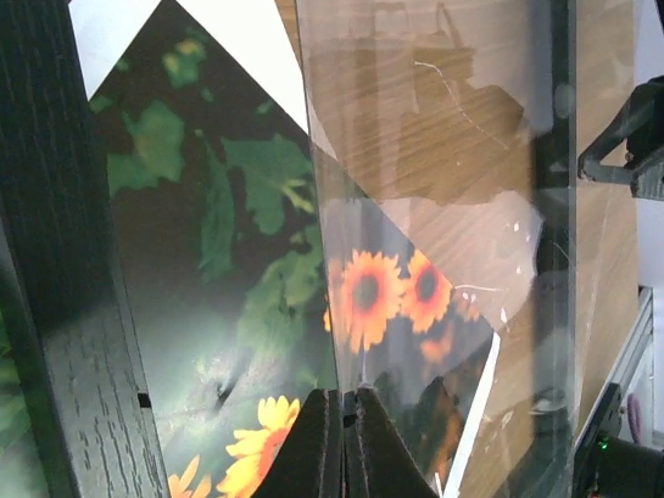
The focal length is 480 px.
The distance separating the surface at (511, 94) and the surface at (93, 203) is roughly 26cm.
The distance separating the surface at (179, 281) and the surface at (129, 429) is roughly 5cm.
The distance separating the surface at (201, 270) and the surface at (431, 118) is roughly 14cm.
In this image, the surface at (511, 94) is behind the surface at (89, 206) by roughly 19cm.
The estimated depth of the surface at (93, 203) from the camera is 11cm.
